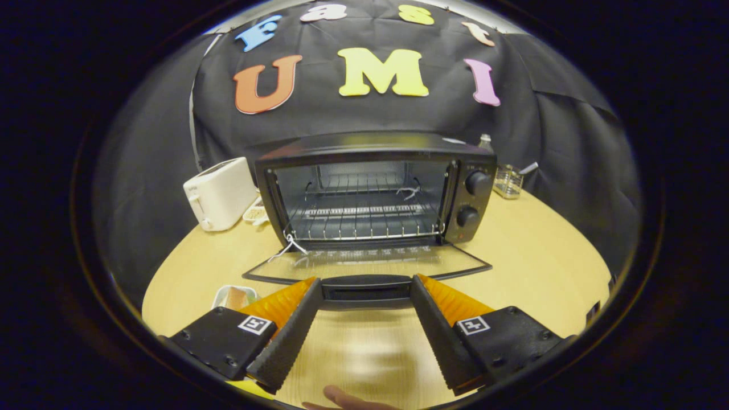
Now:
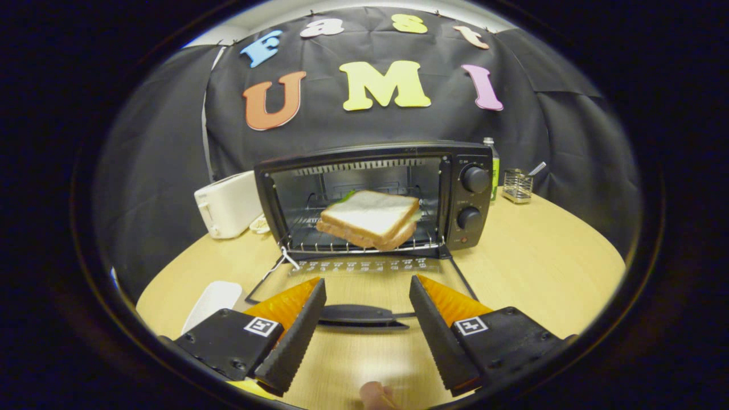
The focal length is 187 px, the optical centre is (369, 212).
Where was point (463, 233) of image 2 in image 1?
[461, 231]
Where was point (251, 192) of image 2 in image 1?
[244, 182]
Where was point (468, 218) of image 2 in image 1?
[467, 219]
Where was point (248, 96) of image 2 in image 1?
[239, 79]
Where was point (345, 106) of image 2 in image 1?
[341, 91]
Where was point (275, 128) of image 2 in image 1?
[266, 112]
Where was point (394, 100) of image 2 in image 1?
[392, 88]
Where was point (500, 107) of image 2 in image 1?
[497, 102]
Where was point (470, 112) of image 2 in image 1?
[466, 105]
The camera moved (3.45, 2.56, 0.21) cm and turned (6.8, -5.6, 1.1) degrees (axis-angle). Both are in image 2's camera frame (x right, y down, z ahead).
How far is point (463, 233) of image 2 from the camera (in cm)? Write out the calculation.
Match in image 1: (461, 231)
Lens distortion: too large to triangulate
Depth: about 24.8 cm
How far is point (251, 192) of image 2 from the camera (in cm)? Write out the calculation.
Match in image 1: (244, 182)
Lens distortion: too large to triangulate
Depth: about 46.4 cm
